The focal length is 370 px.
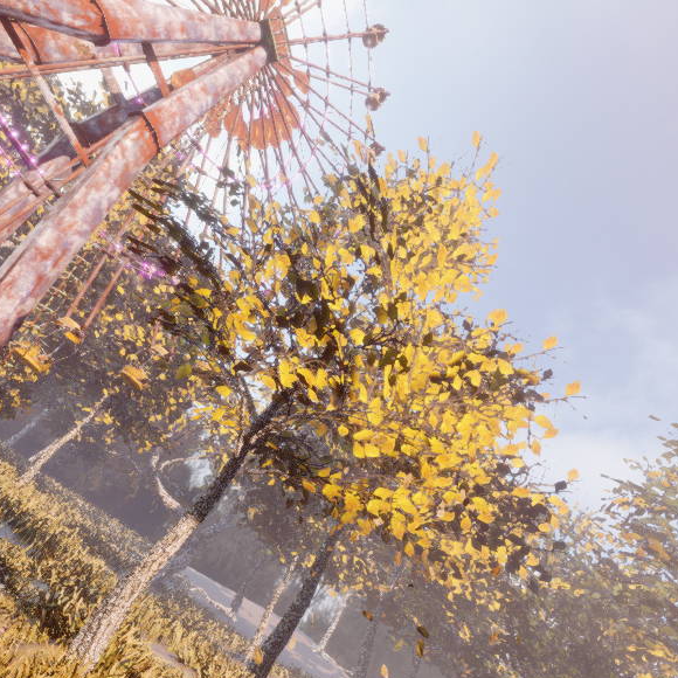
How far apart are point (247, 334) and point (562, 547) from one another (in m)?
24.5

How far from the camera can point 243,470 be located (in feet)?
37.5

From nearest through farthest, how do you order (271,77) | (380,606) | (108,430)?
(271,77) < (380,606) < (108,430)

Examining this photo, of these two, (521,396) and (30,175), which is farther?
(30,175)

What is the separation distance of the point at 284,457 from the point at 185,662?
42.2 feet

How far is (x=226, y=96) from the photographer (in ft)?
68.7

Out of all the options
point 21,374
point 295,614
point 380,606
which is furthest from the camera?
point 380,606

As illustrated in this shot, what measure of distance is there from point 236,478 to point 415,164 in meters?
46.9

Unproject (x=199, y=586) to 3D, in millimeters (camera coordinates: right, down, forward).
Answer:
(-27329, 48069, 73873)

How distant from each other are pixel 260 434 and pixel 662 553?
125ft

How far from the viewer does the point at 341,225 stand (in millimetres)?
13649

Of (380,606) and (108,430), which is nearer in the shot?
(380,606)

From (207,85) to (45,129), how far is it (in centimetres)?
3812

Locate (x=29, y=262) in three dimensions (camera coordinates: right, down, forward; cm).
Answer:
(-1126, -280, 1324)

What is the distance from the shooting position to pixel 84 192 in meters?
14.5

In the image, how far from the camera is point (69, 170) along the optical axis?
19237 mm

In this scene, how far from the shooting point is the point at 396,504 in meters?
12.0

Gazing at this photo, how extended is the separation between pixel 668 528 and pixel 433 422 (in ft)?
155

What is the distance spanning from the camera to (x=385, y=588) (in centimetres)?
988

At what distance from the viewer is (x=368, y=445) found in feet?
37.4

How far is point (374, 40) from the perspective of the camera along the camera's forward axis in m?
36.7

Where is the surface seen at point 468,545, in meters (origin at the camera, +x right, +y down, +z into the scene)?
(8.84, 14.12, 26.42)

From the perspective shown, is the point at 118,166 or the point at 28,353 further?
the point at 28,353
